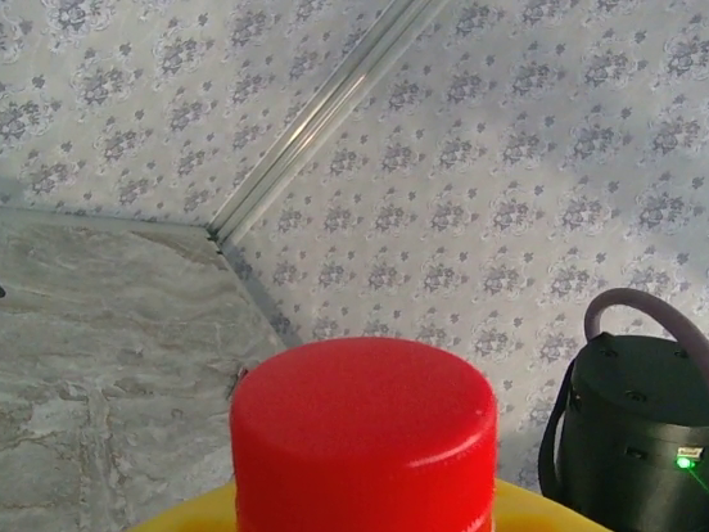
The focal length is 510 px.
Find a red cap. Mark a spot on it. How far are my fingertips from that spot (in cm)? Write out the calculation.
Where the fingertips would meet: pixel (361, 498), depth: about 9.3 cm
Red cap: pixel (364, 437), depth: about 5.4 cm
Ahead = object depth - fingertip depth = 5.4 - 9.3 = -3.9 cm
Right of the fingertips: about 0.0 cm
Down from the fingertips: about -2.1 cm
Distance = sqrt(ahead^2 + right^2 + down^2) = sqrt((-3.9)^2 + 0.0^2 + (-2.1)^2) = 4.4 cm
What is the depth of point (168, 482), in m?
0.47
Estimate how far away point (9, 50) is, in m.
0.44
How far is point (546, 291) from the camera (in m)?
0.65
